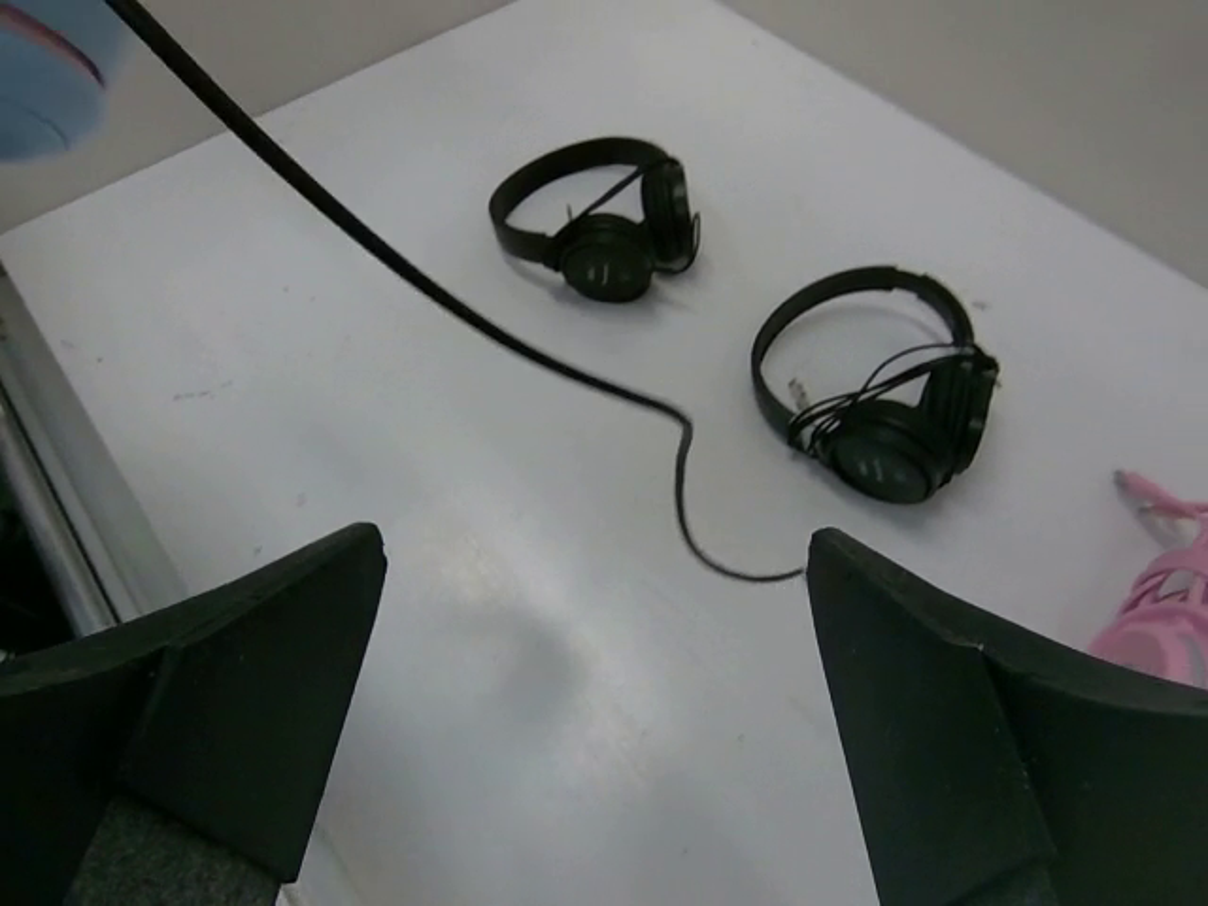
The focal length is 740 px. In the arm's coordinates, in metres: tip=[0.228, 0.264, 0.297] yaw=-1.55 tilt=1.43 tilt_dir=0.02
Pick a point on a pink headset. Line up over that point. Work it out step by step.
Pink headset: pixel (1156, 637)
Spot straight below the gripper: (630, 771)
Offset right in the image: about 0.246 m
Offset up in the image: about 0.045 m
Image right, in the arm's axes = (cos(yaw), sin(yaw)) = (cos(-1.55), sin(-1.55)) = (0.021, -1.000)
Image up, in the arm's axes = (-sin(yaw), cos(yaw)) = (1.000, 0.021)
Move = offset right * image right + offset up * image up = 0.246 * (0.021, -1.000) + 0.045 * (1.000, 0.021) = (0.050, -0.245) m
New position = tip + move = (0.228, 0.264) + (0.050, -0.245) = (0.278, 0.019) m
Length of the move = sqrt(0.050^2 + (-0.245)^2) = 0.250 m
Lined up before the move (within 0.02 m)? 0.250 >= 0.02, so no
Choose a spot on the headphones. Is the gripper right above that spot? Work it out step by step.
Headphones: pixel (610, 255)
Spot straight below the gripper: (630, 771)
Offset right in the image: about -0.011 m
Offset up in the image: about 0.322 m
Image right, in the arm's axes = (cos(yaw), sin(yaw)) = (cos(-1.55), sin(-1.55)) = (0.021, -1.000)
Image up, in the arm's axes = (-sin(yaw), cos(yaw)) = (1.000, 0.021)
Move = offset right * image right + offset up * image up = -0.011 * (0.021, -1.000) + 0.322 * (1.000, 0.021) = (0.322, 0.018) m
New position = tip + move = (0.228, 0.264) + (0.322, 0.018) = (0.550, 0.282) m
Length of the move = sqrt(0.322^2 + 0.018^2) = 0.323 m
Lined up (within 0.02 m)? 0.323 >= 0.02, so no
